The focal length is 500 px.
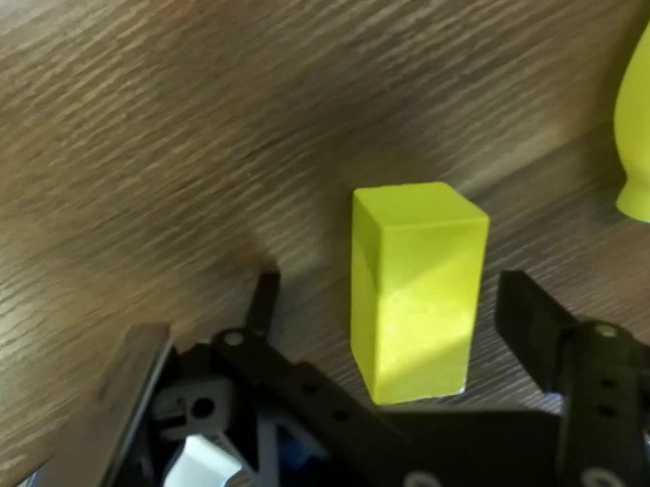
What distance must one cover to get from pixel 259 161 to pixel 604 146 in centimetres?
10.8

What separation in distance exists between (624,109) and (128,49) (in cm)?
13.6

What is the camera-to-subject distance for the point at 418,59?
0.14m

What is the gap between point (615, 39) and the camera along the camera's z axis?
145 mm

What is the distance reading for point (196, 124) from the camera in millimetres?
131

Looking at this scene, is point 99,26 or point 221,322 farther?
point 221,322

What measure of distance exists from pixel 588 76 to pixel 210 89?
0.11 m

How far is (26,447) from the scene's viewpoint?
0.17 metres

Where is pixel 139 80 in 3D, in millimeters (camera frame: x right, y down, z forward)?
(-47, -41, 124)

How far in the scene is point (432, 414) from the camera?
9.5 cm

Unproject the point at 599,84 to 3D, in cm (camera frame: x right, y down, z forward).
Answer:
(8.1, -4.7, 15.0)

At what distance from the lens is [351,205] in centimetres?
15.1

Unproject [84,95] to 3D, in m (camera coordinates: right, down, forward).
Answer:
(-0.060, -0.037, 0.123)

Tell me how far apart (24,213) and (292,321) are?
0.281 ft

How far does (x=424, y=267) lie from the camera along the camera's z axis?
132 mm

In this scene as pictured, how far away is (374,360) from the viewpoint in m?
0.14

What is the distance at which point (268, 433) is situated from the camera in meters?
0.10

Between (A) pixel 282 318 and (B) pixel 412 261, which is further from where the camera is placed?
(A) pixel 282 318

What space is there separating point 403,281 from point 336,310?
41mm

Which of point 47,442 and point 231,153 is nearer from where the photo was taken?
point 231,153

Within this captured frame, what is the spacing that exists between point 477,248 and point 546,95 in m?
0.05
